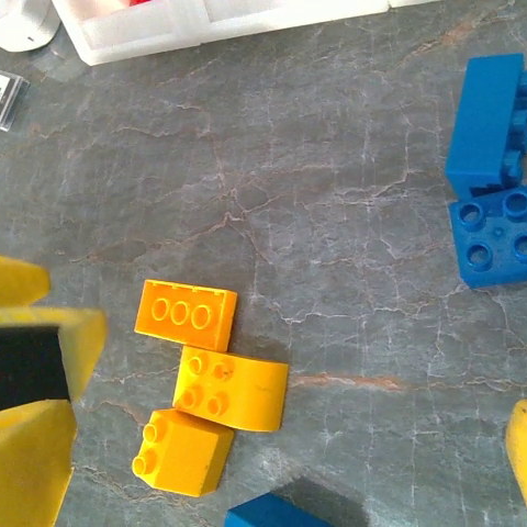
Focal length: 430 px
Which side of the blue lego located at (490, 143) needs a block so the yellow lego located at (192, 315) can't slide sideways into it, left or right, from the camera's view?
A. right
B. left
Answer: B.
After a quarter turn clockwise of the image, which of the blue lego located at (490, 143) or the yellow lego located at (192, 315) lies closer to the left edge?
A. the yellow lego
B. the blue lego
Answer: A.
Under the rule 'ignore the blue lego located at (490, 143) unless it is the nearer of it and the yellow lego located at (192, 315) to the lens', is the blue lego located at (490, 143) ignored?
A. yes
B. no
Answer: B.
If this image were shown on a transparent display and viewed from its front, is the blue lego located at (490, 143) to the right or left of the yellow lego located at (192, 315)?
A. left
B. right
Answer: B.
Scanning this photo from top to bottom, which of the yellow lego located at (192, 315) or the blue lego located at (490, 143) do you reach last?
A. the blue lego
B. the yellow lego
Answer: B.
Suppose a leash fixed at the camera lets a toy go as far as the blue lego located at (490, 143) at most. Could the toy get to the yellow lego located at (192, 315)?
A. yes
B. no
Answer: B.
